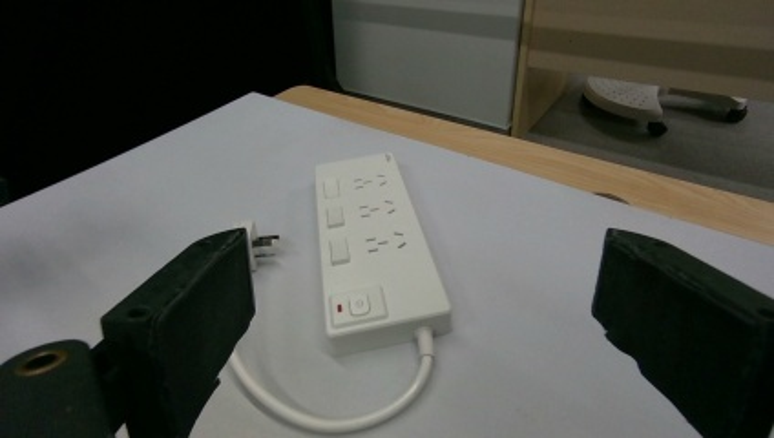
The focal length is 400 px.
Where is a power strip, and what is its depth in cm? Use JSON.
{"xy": [382, 287], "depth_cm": 28.5}
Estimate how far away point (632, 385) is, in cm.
23.8
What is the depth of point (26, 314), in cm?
33.0
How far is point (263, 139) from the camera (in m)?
0.529
